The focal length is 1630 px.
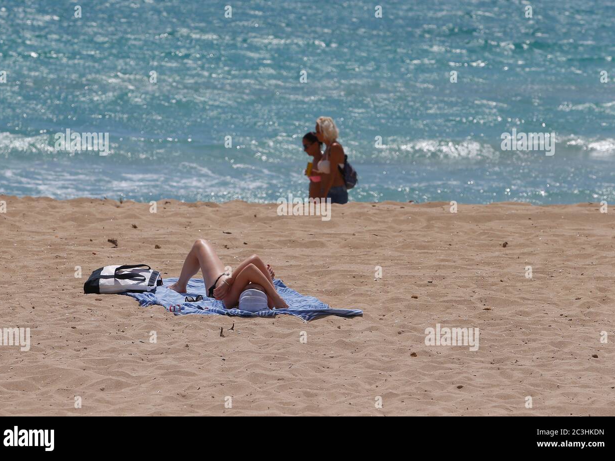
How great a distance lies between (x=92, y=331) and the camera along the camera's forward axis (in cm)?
1179

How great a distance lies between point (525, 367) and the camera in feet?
35.4

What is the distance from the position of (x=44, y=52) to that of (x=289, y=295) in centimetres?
2999

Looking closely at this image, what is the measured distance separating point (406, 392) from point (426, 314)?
3.53 m

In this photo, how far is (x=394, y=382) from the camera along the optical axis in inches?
398

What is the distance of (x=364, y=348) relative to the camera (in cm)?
1156

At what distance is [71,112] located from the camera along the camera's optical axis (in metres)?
35.9

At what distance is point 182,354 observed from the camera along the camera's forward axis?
11006 mm

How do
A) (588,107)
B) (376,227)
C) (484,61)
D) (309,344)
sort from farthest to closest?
1. (484,61)
2. (588,107)
3. (376,227)
4. (309,344)

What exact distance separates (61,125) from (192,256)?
68.1ft

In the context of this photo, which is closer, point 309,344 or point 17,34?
point 309,344

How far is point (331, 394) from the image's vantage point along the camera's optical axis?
9664 mm

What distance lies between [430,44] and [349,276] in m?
34.3

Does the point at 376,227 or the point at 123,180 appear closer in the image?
the point at 376,227

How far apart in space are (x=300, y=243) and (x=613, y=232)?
381 cm

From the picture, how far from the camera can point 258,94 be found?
39.3m

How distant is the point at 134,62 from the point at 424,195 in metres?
16.9

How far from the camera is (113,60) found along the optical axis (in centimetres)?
4277

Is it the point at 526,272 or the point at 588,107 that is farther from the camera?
the point at 588,107

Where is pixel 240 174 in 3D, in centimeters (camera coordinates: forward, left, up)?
(2975, 123, 102)

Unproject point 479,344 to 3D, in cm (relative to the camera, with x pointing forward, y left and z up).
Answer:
(1188, -125, -83)

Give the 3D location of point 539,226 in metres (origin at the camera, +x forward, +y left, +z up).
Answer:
(19.49, -2.77, 0.04)
